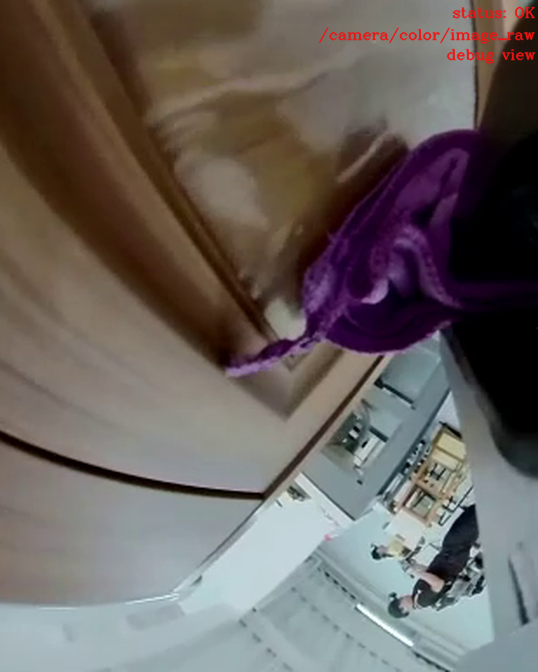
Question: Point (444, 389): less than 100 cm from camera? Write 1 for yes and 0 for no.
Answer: 1

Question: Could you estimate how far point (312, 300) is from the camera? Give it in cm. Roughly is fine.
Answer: Approx. 10 cm.

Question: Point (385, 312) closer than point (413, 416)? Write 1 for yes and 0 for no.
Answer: 1

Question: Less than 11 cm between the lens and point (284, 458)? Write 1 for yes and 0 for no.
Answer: 0

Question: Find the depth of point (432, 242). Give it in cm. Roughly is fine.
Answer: Approx. 8 cm.

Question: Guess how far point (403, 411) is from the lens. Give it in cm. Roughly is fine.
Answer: Approx. 75 cm.

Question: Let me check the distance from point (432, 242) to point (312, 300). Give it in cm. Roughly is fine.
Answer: Approx. 5 cm.

